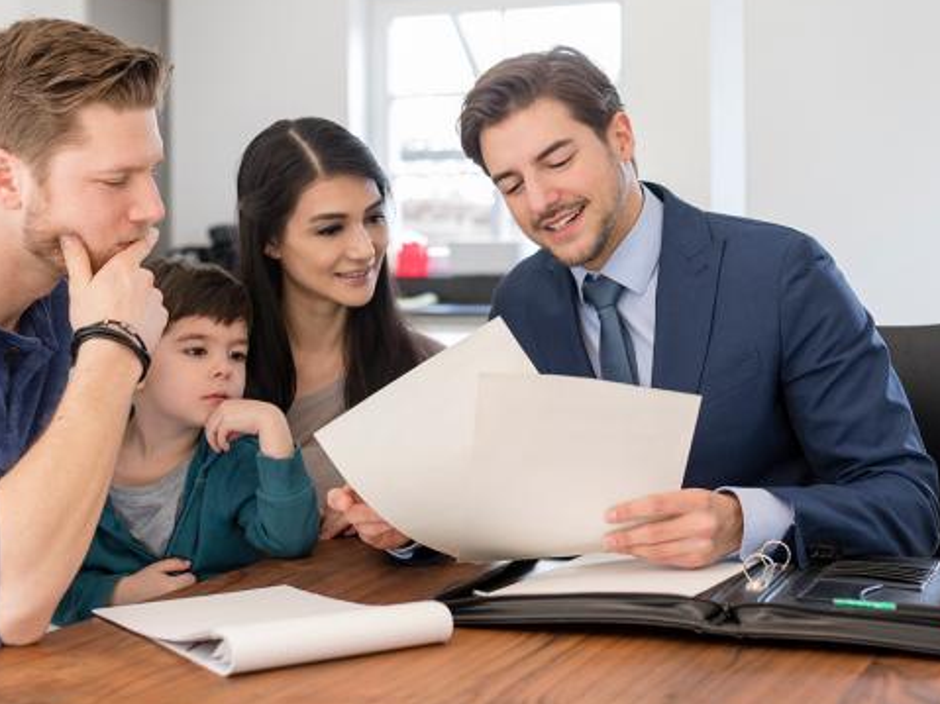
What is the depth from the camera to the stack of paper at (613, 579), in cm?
135.6
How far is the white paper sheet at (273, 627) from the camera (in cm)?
119.1
